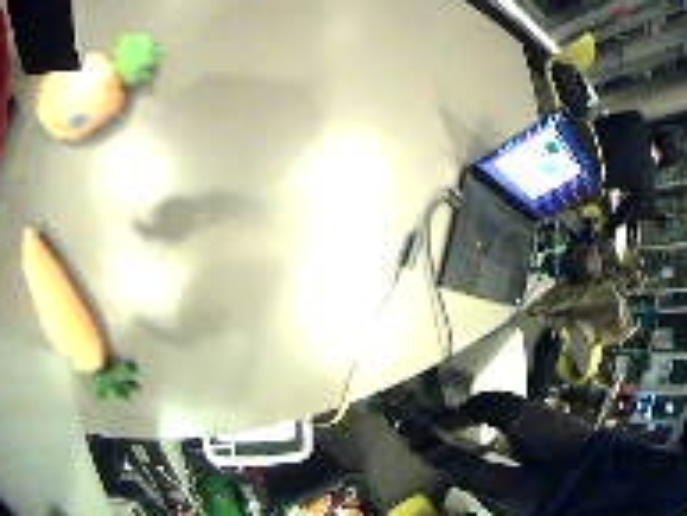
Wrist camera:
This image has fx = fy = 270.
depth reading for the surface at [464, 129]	521 mm
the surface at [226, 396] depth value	348 mm
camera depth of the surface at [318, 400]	415 mm
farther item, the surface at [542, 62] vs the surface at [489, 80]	the surface at [542, 62]
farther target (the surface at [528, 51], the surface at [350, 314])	the surface at [528, 51]
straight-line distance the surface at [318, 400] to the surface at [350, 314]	146 mm
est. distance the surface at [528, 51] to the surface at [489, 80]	2970 mm
